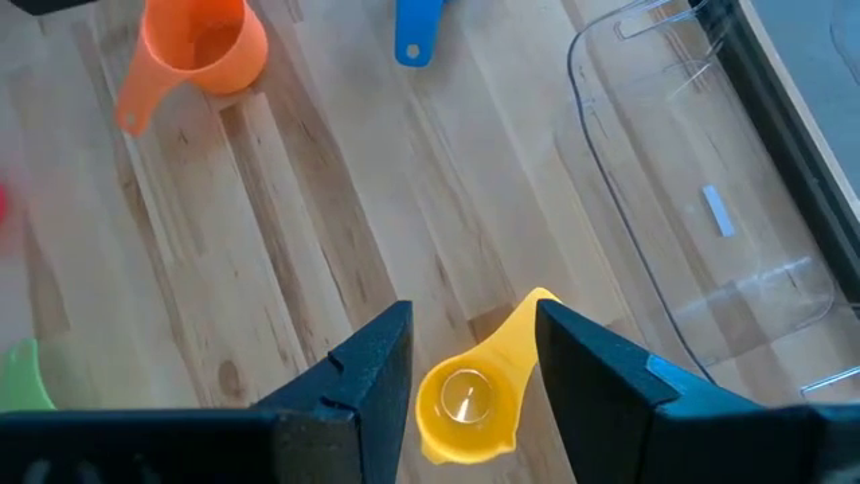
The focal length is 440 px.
If the gripper is at the image centre, which way, right or left, must it move in the image to reach the orange measuring cup near (202, 39)?
left
Where would you grab the orange measuring cup near (202, 39), its right or left side, to pull it out toward the nearest side edge of the image?
left
